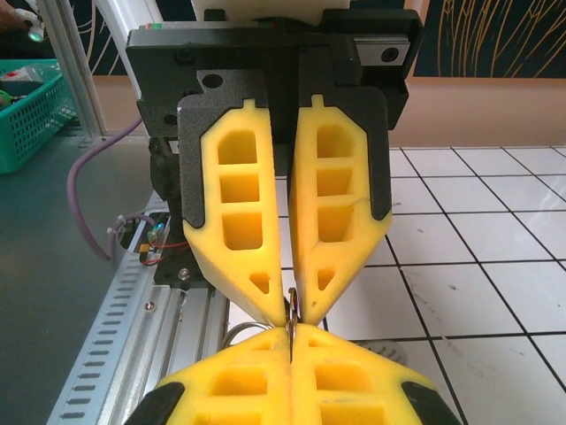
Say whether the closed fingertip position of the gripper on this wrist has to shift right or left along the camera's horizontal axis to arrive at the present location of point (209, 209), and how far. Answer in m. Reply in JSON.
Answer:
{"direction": "left", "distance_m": 0.022}

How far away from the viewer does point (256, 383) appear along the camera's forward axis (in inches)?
2.82

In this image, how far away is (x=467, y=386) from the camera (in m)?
0.303

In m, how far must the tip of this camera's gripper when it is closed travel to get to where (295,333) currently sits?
0.012

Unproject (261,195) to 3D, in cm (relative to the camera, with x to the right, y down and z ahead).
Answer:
(-0.6, -0.6, 9.6)

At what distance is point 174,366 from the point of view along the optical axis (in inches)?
12.39

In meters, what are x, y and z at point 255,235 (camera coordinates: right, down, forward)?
(-0.008, 0.006, 0.102)

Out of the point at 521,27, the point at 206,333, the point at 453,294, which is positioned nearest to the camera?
the point at 206,333

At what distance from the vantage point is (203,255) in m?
0.094

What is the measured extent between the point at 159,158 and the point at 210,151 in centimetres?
28.4

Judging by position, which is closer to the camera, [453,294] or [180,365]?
[180,365]

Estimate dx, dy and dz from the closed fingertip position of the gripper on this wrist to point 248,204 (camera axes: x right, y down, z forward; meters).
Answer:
(-0.011, -0.037, 0.002)

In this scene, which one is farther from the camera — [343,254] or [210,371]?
[343,254]

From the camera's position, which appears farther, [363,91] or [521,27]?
[521,27]

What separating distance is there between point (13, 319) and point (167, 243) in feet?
0.555

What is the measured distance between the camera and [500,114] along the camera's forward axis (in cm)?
70.9

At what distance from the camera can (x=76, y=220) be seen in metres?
0.312

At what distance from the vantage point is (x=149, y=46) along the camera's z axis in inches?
4.06

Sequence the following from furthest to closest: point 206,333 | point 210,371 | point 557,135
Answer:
1. point 557,135
2. point 206,333
3. point 210,371

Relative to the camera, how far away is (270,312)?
3.60 inches

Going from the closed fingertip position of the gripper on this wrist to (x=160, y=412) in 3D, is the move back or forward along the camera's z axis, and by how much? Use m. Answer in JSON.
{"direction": "back", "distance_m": 0.037}

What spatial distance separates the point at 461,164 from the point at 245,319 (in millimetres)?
486

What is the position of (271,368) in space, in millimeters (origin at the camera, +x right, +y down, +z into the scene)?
(-2, 30, 69)

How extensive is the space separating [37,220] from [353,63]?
52.1cm

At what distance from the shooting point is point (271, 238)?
0.095 meters

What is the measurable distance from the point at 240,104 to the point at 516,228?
1.655ft

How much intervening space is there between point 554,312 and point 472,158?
34.8 cm
